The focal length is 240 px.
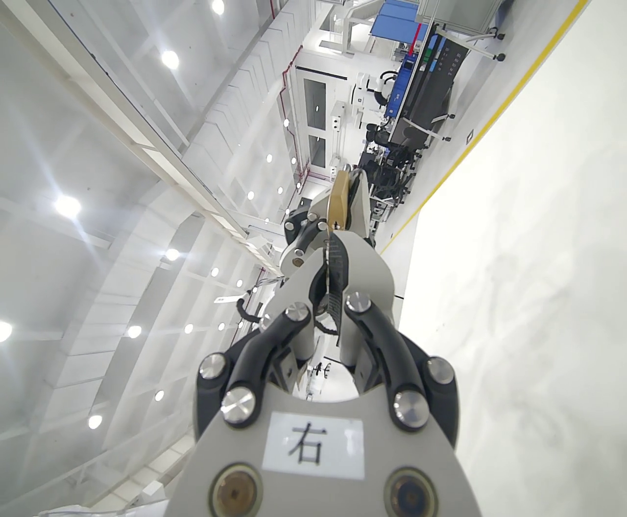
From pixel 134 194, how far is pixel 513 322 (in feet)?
17.029

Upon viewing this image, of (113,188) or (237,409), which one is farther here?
(113,188)

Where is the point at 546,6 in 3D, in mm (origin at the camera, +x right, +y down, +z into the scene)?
(1699, -1792, 1508)

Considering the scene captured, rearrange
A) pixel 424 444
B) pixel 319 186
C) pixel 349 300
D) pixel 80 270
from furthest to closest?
pixel 319 186
pixel 80 270
pixel 349 300
pixel 424 444

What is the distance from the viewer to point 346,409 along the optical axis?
0.070 metres

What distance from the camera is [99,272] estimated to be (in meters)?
3.468

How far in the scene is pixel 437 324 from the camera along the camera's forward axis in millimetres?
426

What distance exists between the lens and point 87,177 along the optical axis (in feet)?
10.517

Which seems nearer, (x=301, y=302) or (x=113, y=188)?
(x=301, y=302)

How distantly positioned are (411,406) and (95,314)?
4.972 m

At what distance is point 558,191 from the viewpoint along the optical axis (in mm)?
242

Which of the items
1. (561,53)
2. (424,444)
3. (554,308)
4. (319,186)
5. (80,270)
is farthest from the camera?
(319,186)

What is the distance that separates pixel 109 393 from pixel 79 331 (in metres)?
1.551

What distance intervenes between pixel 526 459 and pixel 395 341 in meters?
0.243

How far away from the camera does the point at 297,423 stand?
0.217 feet

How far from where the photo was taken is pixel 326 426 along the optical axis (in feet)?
0.212

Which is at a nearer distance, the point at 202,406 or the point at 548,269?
the point at 202,406

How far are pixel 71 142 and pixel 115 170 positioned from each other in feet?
2.329

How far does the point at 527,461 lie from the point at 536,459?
1.1 cm

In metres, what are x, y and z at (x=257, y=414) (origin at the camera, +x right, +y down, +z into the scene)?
(-0.019, 0.052, 0.069)

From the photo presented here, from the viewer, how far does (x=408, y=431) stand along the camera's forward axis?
6.4 centimetres

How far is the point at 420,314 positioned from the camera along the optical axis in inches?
20.18

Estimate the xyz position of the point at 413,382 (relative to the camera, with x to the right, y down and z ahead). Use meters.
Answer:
(0.031, 0.045, 0.075)
